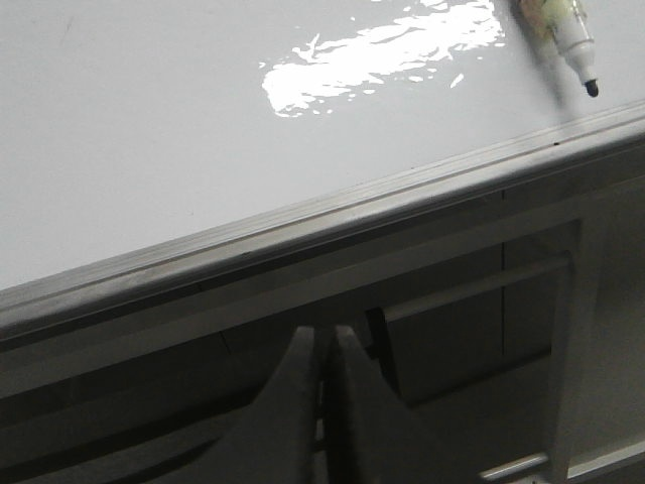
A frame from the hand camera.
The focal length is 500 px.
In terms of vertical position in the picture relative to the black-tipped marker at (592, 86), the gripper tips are further down.
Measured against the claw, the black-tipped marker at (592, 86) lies right.
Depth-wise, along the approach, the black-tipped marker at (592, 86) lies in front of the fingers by 6.1 in.
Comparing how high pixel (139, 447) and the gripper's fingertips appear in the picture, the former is lower.
